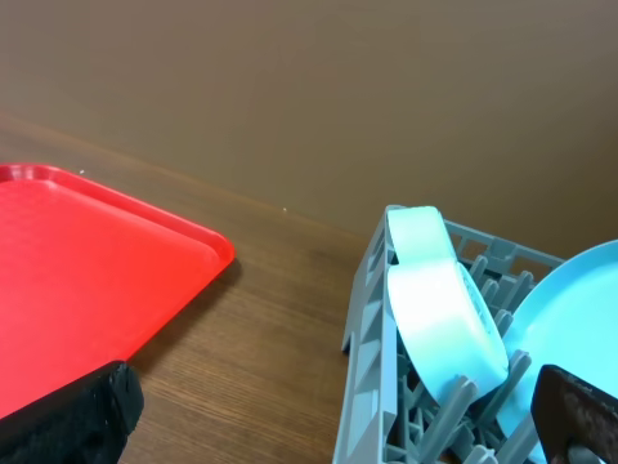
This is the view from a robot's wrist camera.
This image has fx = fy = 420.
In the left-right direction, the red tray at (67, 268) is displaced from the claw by 9.6in left.
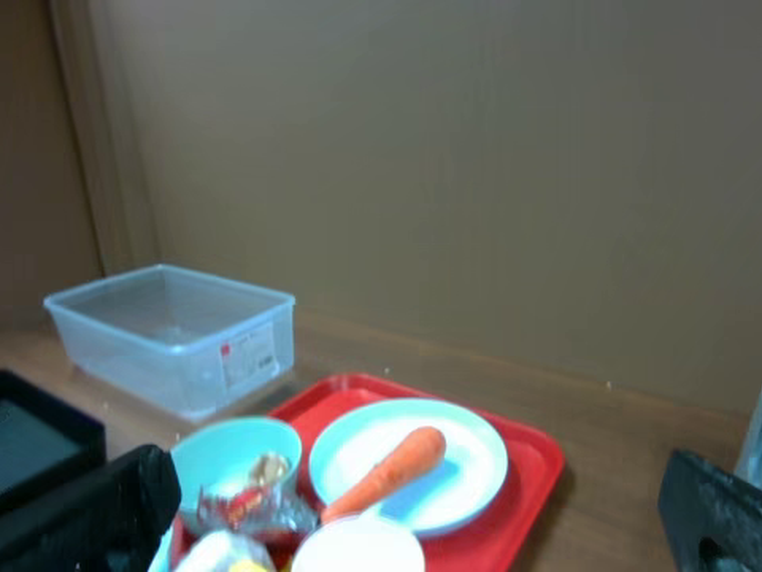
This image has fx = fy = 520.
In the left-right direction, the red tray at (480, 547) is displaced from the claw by 2.0in right.
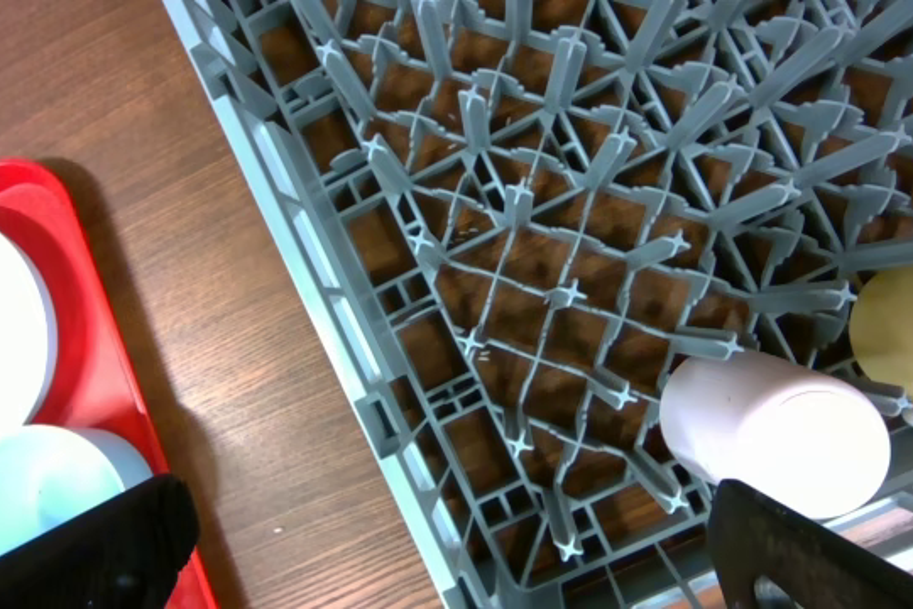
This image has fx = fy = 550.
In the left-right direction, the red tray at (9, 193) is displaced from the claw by 12.2in left.
